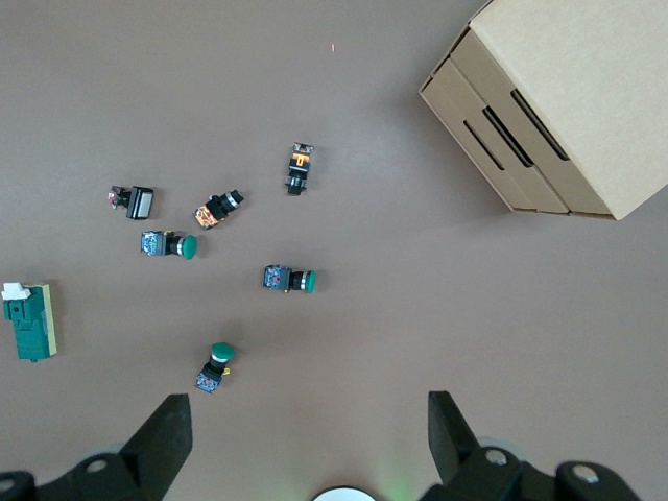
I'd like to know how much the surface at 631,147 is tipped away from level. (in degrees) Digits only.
1
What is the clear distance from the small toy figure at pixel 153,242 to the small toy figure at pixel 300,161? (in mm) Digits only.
162
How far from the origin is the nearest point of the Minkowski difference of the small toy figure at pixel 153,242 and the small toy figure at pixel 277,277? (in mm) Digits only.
113
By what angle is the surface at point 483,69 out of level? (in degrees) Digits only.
89
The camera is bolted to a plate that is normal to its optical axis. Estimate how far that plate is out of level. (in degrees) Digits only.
8
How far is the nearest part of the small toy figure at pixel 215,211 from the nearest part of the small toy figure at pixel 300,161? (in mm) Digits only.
69
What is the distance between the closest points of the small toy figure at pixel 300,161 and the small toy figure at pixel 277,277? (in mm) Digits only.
111
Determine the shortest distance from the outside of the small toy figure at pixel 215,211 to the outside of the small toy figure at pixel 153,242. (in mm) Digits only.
20
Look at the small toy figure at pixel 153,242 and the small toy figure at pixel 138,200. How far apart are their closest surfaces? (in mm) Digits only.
20
